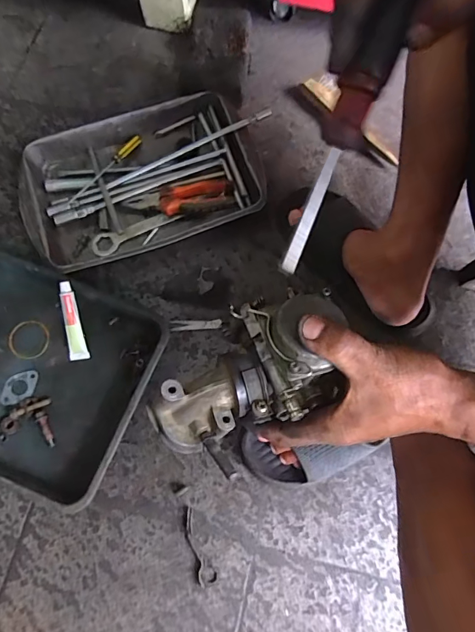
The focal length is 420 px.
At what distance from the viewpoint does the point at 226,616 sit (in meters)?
0.51

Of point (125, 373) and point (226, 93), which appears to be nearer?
point (125, 373)

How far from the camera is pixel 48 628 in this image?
1.669ft

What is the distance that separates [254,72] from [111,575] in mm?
824

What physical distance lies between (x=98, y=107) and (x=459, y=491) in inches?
31.07

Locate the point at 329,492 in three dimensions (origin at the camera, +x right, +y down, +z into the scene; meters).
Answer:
(0.122, 0.233, 0.555)

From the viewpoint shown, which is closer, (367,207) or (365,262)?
(365,262)

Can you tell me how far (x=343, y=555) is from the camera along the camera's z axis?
0.53 metres

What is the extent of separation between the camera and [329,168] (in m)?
0.28

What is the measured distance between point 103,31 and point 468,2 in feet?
2.58

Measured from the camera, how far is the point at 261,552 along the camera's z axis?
0.53 metres

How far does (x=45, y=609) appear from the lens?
1.691 ft

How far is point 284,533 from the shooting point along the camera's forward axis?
540mm

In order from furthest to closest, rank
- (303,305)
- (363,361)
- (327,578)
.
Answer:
(327,578) → (303,305) → (363,361)

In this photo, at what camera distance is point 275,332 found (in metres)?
0.29

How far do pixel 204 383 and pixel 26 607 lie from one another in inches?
17.28

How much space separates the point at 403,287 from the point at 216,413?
345 millimetres

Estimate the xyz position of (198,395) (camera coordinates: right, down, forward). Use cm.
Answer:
(-2.9, 5.8, 30.9)

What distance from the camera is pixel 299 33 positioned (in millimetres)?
786

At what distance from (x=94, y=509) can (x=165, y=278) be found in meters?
0.34

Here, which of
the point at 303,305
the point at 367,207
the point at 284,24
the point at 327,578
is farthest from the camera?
the point at 284,24

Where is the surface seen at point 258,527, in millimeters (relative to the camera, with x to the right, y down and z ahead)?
(27, 274, 542)
